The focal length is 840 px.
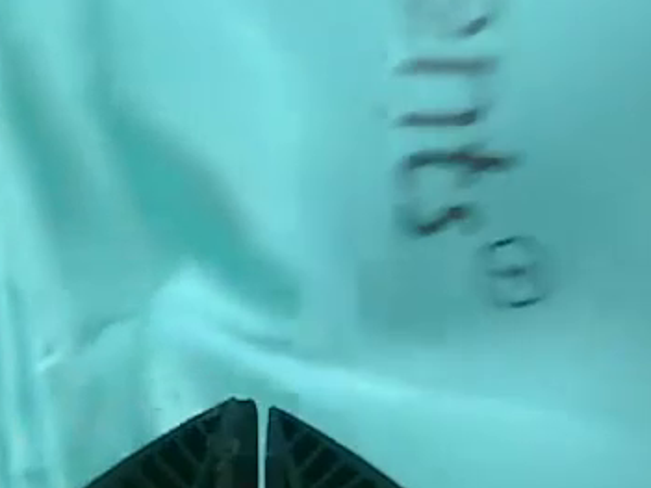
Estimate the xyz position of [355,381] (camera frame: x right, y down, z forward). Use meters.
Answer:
(0.006, 0.026, 0.160)

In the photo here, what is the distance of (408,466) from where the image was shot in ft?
0.536

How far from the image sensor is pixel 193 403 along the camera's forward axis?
0.161 meters

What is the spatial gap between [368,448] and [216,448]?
5.3 cm

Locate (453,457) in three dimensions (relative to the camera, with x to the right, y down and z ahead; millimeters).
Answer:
(25, 41, 163)

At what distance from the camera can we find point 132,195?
0.149 meters

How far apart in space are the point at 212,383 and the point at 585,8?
0.301 ft

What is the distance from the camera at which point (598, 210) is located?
148mm

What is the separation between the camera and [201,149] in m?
0.146

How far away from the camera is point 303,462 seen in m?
0.117

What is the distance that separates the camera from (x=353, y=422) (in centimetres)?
16.1

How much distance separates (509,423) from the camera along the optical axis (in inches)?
6.37

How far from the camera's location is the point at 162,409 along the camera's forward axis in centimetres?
16.0

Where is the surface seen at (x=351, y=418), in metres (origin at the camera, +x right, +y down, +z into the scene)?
(0.005, 0.034, 0.161)
